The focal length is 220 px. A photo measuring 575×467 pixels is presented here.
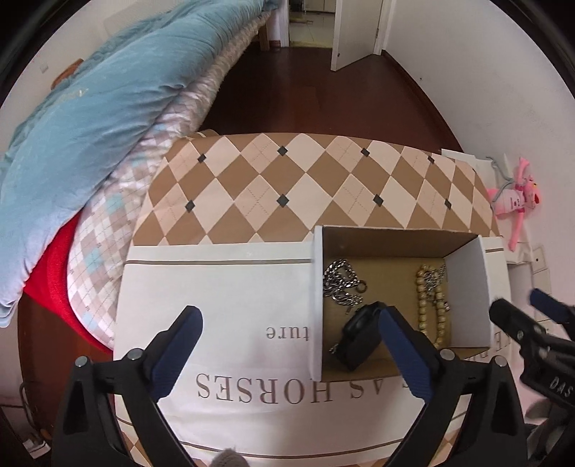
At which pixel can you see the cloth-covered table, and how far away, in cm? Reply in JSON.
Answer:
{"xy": [272, 194], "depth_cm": 26.6}

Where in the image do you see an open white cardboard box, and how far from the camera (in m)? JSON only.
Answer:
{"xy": [467, 283], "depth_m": 0.181}

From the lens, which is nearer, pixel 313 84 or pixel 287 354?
pixel 287 354

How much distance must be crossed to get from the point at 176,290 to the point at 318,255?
168mm

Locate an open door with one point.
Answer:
[355, 28]

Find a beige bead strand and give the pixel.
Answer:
(429, 308)

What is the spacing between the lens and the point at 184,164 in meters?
0.29

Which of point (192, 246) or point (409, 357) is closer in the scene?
point (409, 357)

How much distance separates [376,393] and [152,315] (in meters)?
0.27

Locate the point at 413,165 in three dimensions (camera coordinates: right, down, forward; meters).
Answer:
(0.190, -0.120, 0.283)

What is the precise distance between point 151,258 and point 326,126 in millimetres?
968

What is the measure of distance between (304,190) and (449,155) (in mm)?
714

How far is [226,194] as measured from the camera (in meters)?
0.27

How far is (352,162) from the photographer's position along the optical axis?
0.28 meters

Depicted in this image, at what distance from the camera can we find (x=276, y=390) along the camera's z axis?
18.6cm

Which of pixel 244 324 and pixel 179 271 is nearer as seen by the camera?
pixel 244 324

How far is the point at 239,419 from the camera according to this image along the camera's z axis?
17.3cm

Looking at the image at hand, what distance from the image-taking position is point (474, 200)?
26.2cm

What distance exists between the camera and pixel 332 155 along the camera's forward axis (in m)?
0.29

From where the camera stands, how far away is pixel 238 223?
0.829 ft

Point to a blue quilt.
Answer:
[83, 119]

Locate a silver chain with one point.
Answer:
(340, 280)

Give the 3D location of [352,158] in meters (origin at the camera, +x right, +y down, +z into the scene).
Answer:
(0.089, -0.120, 0.285)
